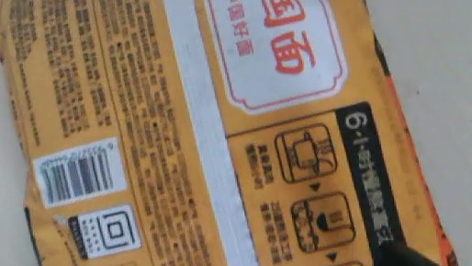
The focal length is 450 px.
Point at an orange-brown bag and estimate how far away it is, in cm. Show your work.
Location: (200, 161)
Opposite edges: (26, 195), (399, 103)
Size in pixels = sqrt((399 - 26)**2 + (195 - 103)**2) = 384 px
Physical size ~ 12.4 cm
Distance from the camera = focal length * physical size / size in pixels = 450 * 12.4 / 384 = 14.5 cm
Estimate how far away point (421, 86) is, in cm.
17.4
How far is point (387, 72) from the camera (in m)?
0.141
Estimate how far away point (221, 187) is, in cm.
13.4
